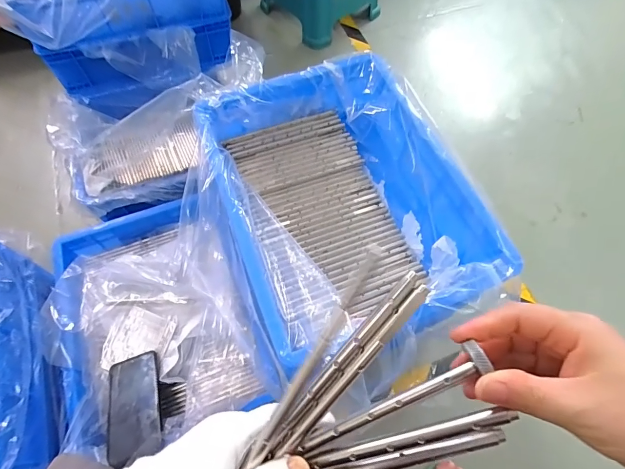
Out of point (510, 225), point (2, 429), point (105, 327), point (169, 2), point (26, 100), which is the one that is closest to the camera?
point (2, 429)

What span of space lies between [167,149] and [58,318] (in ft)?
1.15

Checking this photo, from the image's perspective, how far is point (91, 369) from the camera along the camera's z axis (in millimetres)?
596

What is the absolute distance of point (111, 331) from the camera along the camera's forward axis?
633 millimetres

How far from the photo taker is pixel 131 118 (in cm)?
65.5

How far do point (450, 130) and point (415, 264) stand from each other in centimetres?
57.4

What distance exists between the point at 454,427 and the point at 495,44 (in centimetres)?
127.8

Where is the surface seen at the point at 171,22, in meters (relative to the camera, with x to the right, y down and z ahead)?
(-0.299, -0.450, 0.779)

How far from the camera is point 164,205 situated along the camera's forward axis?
743 mm

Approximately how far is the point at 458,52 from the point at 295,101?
80.7 centimetres

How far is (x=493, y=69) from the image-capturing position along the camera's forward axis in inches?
44.00

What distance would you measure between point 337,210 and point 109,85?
2.155ft

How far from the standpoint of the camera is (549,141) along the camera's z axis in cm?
95.6

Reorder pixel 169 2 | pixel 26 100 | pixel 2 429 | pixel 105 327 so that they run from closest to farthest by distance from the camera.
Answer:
pixel 2 429, pixel 105 327, pixel 169 2, pixel 26 100

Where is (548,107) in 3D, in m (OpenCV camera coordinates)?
(0.651, -0.352, 1.013)

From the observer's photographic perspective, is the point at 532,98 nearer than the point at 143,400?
No

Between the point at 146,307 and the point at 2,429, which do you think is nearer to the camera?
the point at 2,429

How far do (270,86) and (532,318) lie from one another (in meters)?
0.49

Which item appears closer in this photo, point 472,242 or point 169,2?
point 472,242

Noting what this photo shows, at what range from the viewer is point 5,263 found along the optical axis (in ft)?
1.83

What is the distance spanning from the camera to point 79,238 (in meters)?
0.68

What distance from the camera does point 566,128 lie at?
0.97 meters

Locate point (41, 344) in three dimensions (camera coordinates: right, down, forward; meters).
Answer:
(-0.424, 0.173, 0.575)
